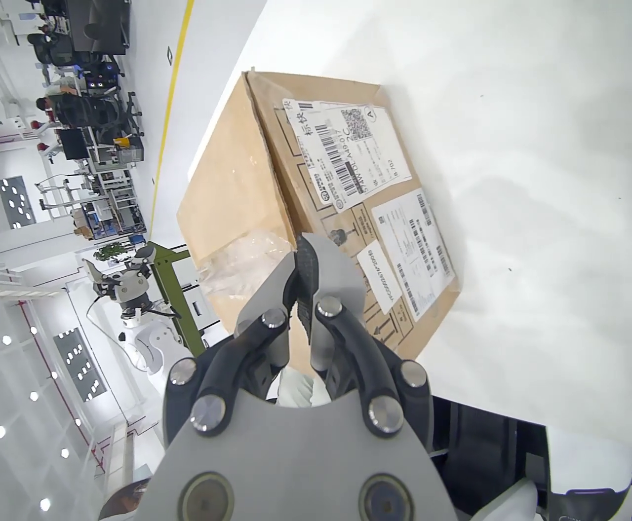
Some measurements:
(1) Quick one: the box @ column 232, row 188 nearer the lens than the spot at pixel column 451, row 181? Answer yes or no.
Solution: Yes
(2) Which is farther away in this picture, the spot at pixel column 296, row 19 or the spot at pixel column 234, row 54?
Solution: The spot at pixel column 234, row 54
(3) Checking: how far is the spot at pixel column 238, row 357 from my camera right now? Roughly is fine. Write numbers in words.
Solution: Seven centimetres
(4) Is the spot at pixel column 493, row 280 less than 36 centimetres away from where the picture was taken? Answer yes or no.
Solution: Yes
